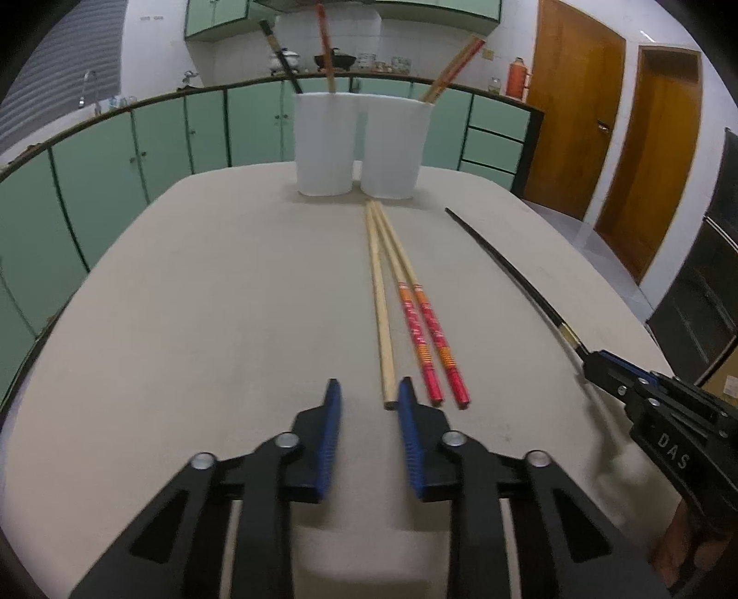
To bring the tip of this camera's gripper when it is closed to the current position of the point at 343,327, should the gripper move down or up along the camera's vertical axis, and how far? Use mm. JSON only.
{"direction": "up", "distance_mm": 27}

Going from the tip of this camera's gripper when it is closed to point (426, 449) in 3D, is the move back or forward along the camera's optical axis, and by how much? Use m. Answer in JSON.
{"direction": "back", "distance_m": 0.053}

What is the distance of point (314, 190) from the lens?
294mm

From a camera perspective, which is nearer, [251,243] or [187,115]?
[251,243]

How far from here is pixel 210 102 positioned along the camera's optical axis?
1.261 m

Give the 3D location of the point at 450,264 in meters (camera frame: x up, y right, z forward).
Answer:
(0.039, 0.065, 0.218)

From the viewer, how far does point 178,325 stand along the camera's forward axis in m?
0.149

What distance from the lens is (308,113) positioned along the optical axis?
22.5 cm

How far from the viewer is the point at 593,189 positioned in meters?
1.743

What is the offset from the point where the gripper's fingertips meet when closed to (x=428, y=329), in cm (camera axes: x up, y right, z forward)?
(2.5, 3.5, 3.3)

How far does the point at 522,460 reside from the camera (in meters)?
0.067

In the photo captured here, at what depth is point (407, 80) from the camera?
1.215 m

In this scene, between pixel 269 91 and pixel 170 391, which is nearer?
pixel 170 391

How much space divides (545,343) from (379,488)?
0.141m

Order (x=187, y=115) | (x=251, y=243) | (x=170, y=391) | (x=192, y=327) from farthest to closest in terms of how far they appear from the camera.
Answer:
(x=187, y=115) > (x=251, y=243) > (x=192, y=327) > (x=170, y=391)

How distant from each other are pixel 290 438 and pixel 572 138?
2.666 m

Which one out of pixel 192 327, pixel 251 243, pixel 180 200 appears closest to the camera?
pixel 192 327

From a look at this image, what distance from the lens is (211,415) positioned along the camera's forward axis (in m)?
0.112

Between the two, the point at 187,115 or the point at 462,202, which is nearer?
the point at 462,202

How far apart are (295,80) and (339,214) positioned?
0.152m

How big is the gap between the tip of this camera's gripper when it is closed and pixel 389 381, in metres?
0.011

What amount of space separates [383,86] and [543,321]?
1.731m

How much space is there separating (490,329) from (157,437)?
0.200 metres

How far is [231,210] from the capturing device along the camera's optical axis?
266 millimetres

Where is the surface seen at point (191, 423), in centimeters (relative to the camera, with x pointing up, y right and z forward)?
(-5.2, -8.5, 10.8)

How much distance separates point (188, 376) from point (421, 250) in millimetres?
194

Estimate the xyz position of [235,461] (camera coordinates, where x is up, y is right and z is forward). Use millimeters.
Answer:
(-45, -41, 70)
